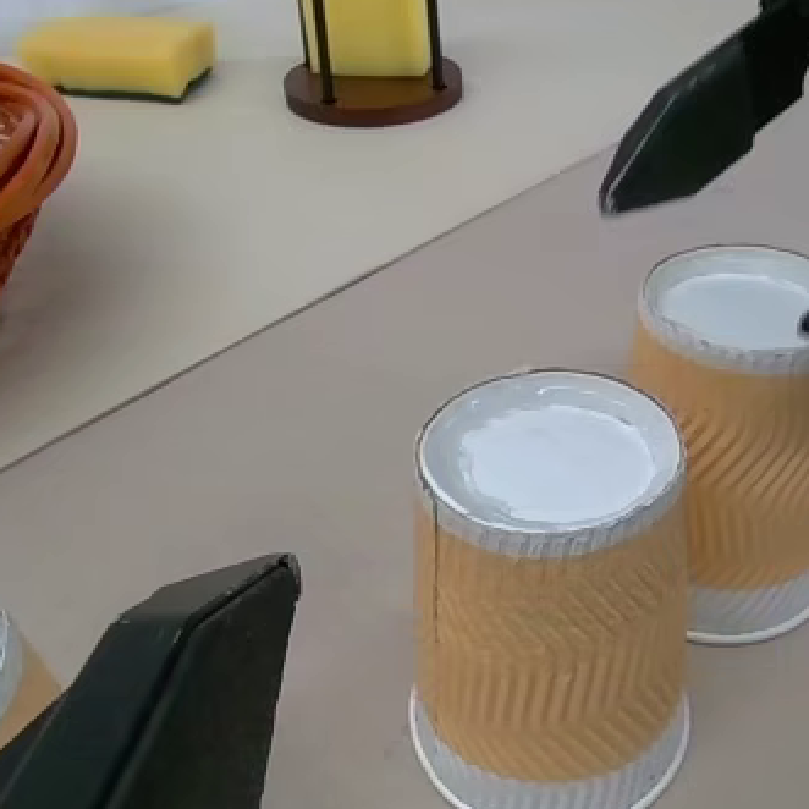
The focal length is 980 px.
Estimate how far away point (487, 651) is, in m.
0.193
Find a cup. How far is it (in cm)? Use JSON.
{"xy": [548, 702], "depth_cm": 19.8}
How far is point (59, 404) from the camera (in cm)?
33.7
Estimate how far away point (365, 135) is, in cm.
51.8
